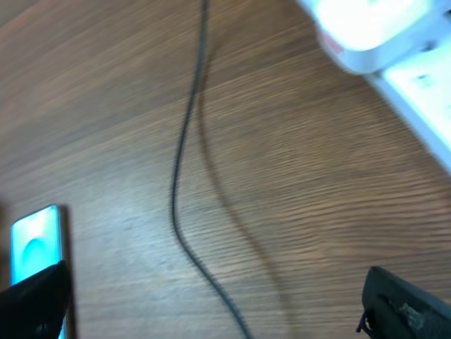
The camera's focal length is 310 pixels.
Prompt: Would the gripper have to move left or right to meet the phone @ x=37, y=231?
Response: Left for the phone @ x=37, y=231.

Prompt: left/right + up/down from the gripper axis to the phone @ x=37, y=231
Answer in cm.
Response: The gripper should go 17.4 centimeters left and 10.5 centimeters down.

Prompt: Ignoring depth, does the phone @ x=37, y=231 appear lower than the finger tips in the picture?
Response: No.

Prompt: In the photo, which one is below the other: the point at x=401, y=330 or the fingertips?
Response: The point at x=401, y=330 appears below the fingertips in the photo.

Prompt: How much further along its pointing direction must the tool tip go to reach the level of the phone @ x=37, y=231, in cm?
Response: The phone @ x=37, y=231 is 16.8 centimeters ahead.

